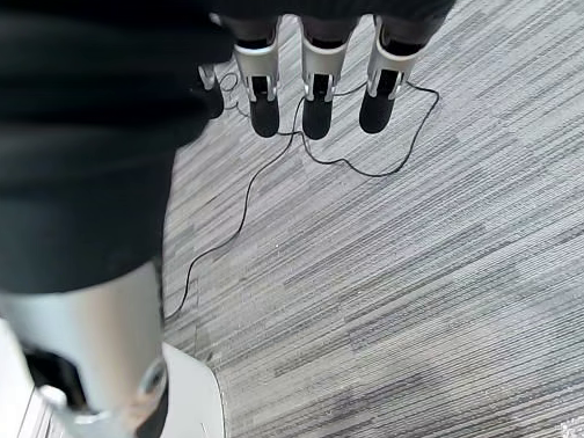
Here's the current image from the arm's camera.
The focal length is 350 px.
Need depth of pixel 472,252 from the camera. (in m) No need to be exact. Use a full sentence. Pixel 472,252 has a depth from the camera of 0.69m.
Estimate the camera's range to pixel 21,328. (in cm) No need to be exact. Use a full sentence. The estimated depth of pixel 21,328 from the camera is 6cm.
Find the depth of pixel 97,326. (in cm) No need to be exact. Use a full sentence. The camera sees pixel 97,326 at a depth of 6cm.
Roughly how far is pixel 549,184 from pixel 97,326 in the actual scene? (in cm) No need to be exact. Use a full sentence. The distance separating pixel 549,184 and pixel 97,326 is roughly 79cm.
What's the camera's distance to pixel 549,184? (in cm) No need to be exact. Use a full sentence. Pixel 549,184 has a depth from the camera of 65cm.
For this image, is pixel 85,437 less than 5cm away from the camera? No
